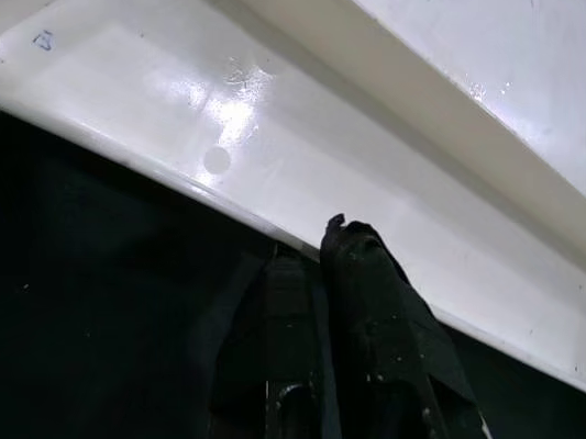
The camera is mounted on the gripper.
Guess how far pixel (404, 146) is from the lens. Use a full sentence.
Seen from the camera, pixel (404, 146) lies at a depth of 165 mm.
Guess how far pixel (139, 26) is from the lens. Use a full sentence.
Seen from the camera, pixel (139, 26) lies at a depth of 118 mm.
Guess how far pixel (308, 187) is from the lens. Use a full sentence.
Seen from the camera, pixel (308, 187) lies at a depth of 144 mm.
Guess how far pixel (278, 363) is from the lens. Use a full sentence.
Seen from the camera, pixel (278, 363) lies at a depth of 65 mm.
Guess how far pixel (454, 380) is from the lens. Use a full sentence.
Seen from the camera, pixel (454, 380) lies at a depth of 64 mm.
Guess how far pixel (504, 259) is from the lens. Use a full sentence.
Seen from the camera, pixel (504, 259) lies at a depth of 192 mm.
